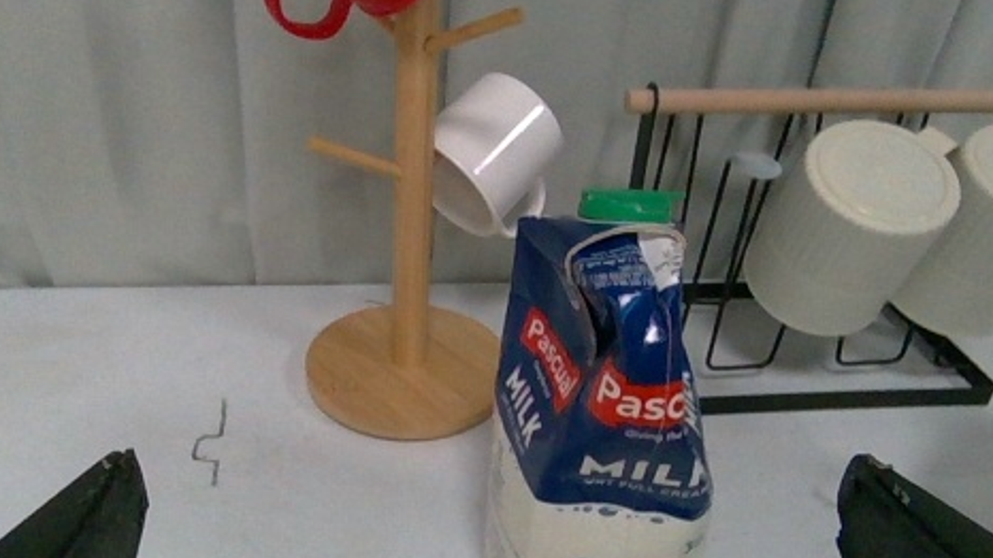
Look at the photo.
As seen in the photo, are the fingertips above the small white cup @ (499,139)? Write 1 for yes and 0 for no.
0
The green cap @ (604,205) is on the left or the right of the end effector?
right
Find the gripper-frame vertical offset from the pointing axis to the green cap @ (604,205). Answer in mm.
down: 51 mm
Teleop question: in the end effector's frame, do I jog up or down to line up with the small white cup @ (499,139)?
down
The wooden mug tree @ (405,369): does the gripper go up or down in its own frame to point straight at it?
down
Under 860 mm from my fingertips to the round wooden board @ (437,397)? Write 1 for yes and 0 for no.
1
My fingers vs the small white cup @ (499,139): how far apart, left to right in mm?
right: 46 mm
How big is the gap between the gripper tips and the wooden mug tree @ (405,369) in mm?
roughly 409 mm
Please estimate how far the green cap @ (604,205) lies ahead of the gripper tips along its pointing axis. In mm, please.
roughly 182 mm
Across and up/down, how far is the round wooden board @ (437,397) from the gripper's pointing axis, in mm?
right: 14 mm and down: 232 mm
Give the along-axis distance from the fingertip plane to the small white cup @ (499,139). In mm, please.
roughly 355 mm
